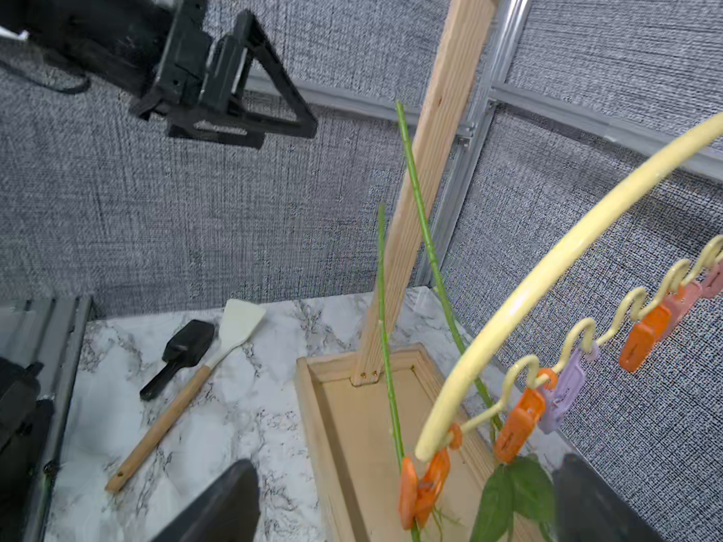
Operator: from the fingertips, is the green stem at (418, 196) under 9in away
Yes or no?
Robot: no
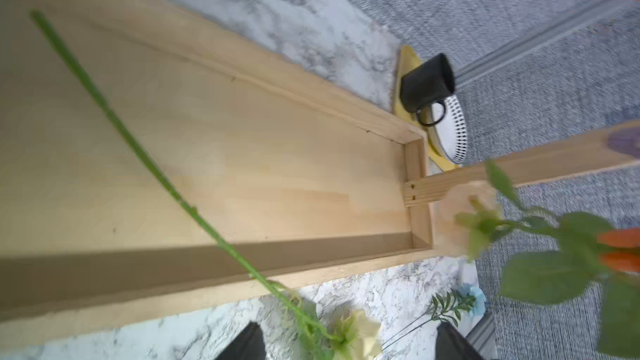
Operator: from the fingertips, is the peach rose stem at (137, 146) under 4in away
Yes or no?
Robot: no
